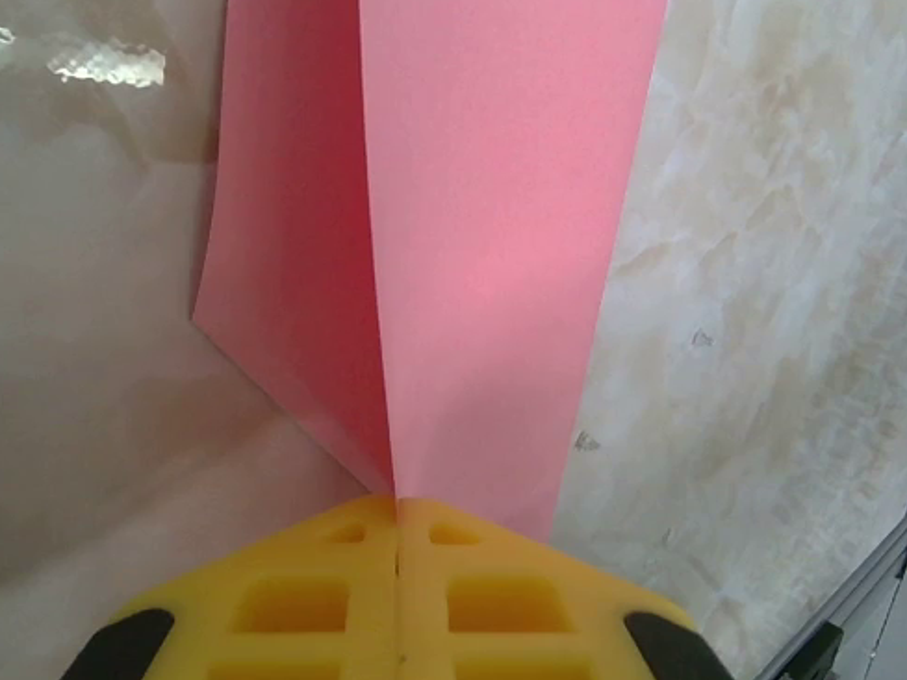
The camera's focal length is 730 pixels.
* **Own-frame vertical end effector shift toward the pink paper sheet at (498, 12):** Up
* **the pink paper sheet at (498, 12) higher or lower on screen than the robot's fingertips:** Higher
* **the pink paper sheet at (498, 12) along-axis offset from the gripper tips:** 2 in
